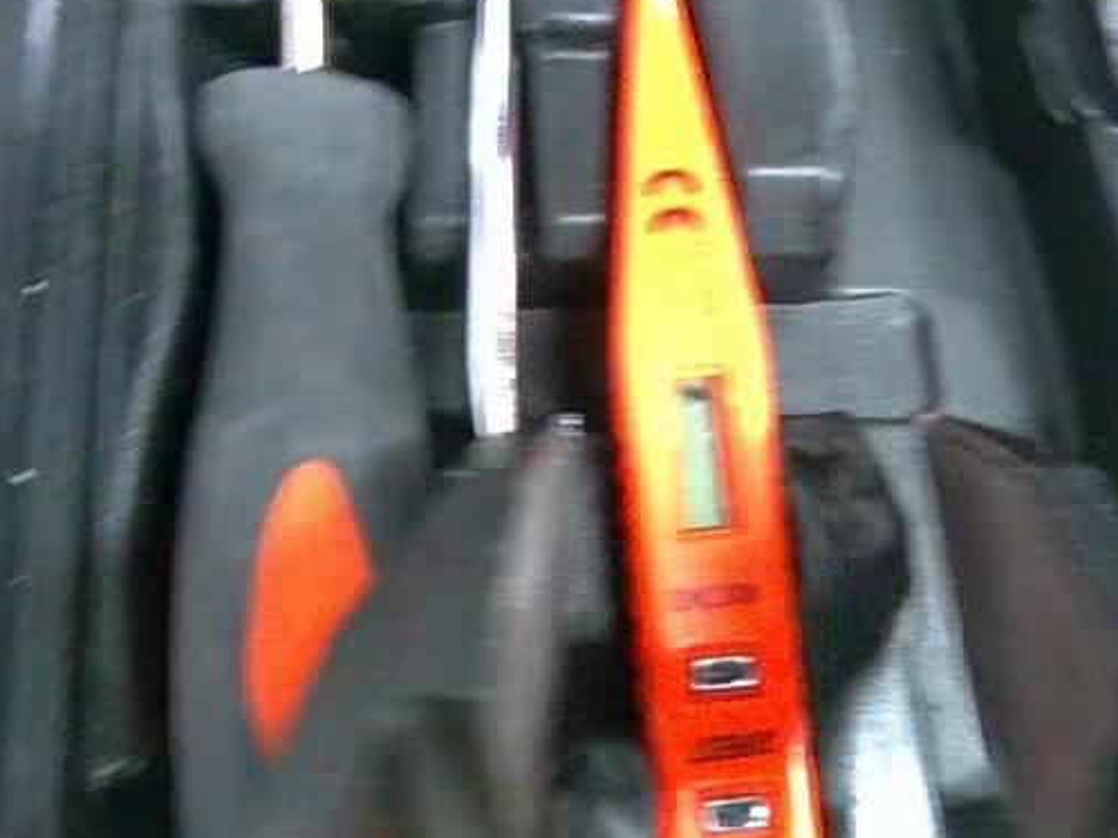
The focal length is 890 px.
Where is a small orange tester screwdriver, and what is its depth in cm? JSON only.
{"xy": [695, 509], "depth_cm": 9.4}
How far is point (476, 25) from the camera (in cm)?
10.6
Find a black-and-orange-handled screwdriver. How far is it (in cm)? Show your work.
Pixel: (292, 534)
Endpoints: (205, 375), (416, 384)
Size in the image = √((416 - 205)² + (384 - 375)²) = 211 px
Physical size ≈ 2.0 cm
Distance from the camera = focal length × physical size / size in the image = 890 × 2.0 / 211 = 8.4 cm
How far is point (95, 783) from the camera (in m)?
0.073
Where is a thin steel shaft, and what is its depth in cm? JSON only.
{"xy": [491, 198], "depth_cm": 10.1}
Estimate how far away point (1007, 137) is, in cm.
13.3
